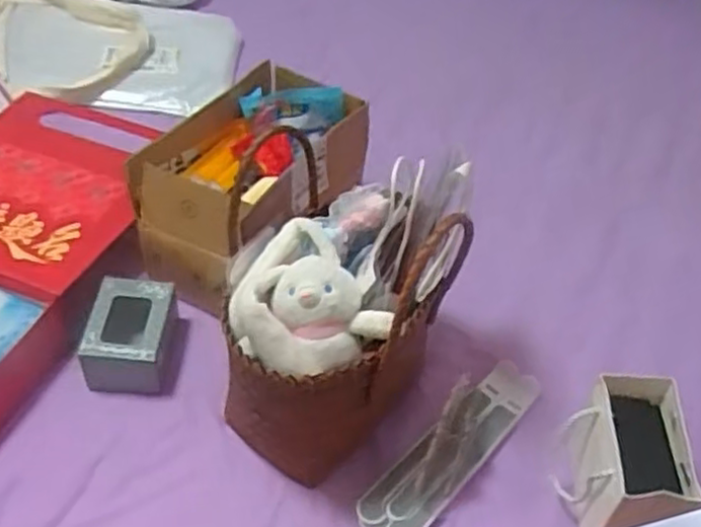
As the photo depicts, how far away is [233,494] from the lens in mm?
734

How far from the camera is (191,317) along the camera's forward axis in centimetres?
89.6

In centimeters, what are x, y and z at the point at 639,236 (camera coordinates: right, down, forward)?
(41.4, -3.8, 102.5)

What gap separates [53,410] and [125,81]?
65.2 centimetres

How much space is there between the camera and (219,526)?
71.6 cm

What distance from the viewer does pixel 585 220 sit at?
1.04 m

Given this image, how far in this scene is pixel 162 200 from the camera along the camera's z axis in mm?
825

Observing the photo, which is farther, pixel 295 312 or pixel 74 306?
pixel 74 306

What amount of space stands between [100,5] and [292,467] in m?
0.99

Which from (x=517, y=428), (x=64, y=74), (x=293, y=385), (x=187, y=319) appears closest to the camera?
(x=293, y=385)

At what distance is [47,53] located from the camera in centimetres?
136.9

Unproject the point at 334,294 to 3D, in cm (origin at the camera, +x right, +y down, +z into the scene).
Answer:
(-1.4, 2.7, 62.3)

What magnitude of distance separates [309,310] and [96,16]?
0.97 meters

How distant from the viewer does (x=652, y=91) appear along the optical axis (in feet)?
3.98

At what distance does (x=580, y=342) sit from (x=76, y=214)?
65.9 cm

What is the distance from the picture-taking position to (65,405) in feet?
2.51

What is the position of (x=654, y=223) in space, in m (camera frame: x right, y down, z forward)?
(0.443, -0.058, 1.043)

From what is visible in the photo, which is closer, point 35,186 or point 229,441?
point 229,441

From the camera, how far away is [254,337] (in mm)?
613

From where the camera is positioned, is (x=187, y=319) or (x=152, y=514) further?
(x=187, y=319)

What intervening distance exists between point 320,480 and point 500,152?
596 millimetres

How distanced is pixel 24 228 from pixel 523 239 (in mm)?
641

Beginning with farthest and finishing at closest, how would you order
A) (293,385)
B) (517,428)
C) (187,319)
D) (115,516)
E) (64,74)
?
(64,74), (187,319), (517,428), (115,516), (293,385)
